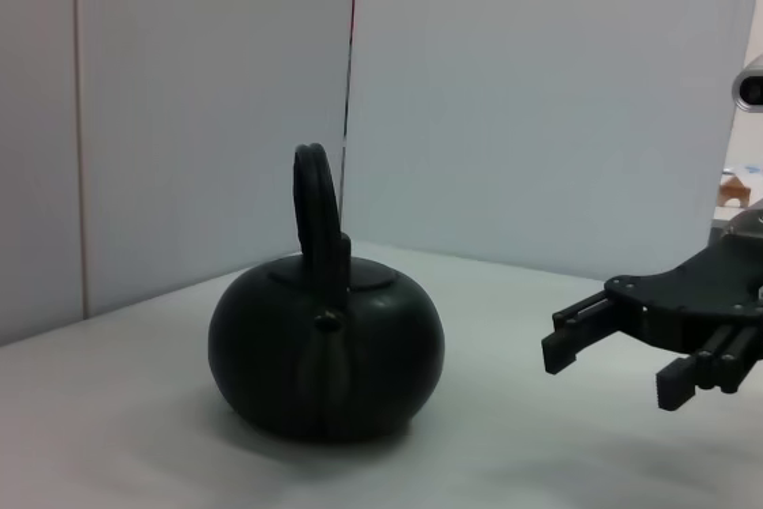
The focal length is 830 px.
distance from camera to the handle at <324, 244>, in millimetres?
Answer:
approx. 406 mm
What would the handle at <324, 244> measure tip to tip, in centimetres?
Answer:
approx. 8.4 cm
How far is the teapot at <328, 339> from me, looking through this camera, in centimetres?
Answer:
approx. 40.6 cm
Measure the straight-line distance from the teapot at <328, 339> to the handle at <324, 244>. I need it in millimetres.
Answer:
approx. 47 mm
